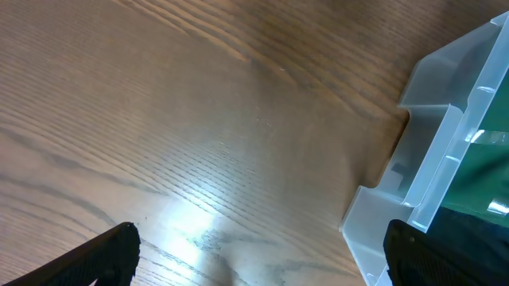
Which way is the container located at (x=456, y=78) from the fingertips, left or right, and how far? Measure in cm. Round it.

For the container located at (x=456, y=78): 19 cm right.

If the hand keeps moving straight where it points, how far until the fingertips are level with the container located at (x=456, y=78)? Measure in cm. Round it.

The container located at (x=456, y=78): 17 cm.

Is moving up or moving down in the wrist cam view what aims the gripper at the container located at (x=456, y=78)?

Go up.

